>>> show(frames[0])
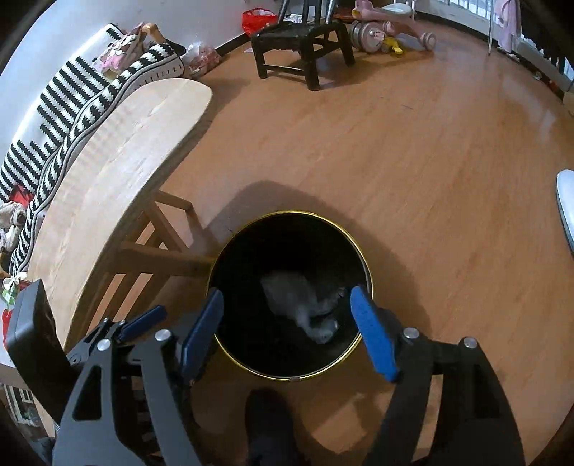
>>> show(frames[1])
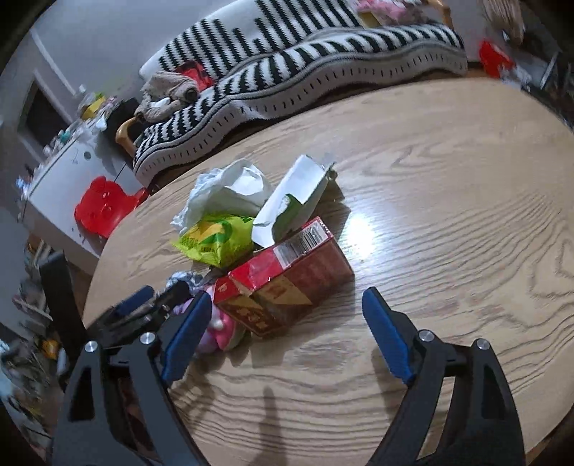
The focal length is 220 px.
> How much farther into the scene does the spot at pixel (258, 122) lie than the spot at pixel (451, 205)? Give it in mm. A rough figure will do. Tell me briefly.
Around 567 millimetres, I think.
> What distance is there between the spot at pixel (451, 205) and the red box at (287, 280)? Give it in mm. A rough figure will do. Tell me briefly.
Around 162 millimetres, point to point.
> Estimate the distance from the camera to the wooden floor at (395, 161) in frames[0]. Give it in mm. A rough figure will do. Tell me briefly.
Depth: 603 millimetres.
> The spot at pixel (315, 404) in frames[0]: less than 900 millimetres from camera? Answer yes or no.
Yes.
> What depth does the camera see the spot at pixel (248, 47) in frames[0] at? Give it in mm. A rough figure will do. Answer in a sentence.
It's 1365 millimetres away.
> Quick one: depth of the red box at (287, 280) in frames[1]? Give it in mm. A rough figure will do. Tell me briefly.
Maybe 142 millimetres.
